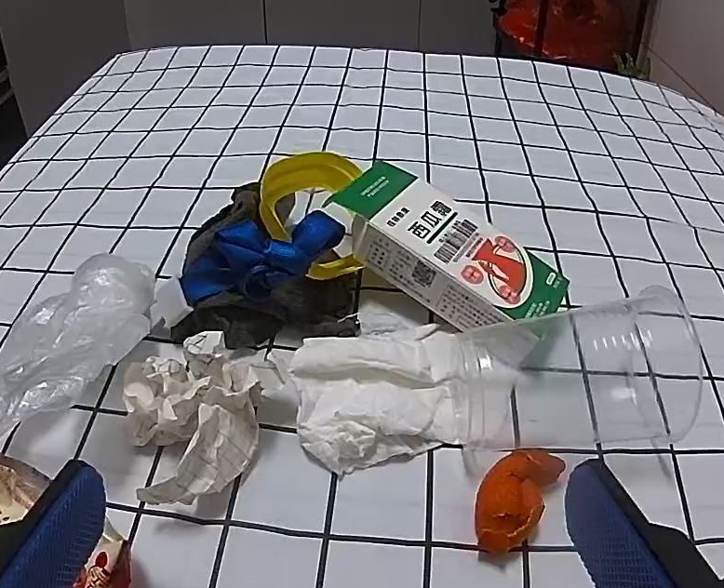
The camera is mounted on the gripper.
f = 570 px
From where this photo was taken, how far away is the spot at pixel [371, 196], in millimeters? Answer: Approximately 284 mm.
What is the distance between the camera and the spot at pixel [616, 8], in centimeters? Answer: I'd say 81.8 cm.
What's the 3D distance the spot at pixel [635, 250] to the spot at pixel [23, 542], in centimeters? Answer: I'd say 36.4 cm.
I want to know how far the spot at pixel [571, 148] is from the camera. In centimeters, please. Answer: Maybe 44.6 cm.
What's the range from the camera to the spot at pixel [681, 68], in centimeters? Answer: It's 73.8 cm away.
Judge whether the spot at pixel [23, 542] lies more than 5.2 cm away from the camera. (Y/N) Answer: Y.
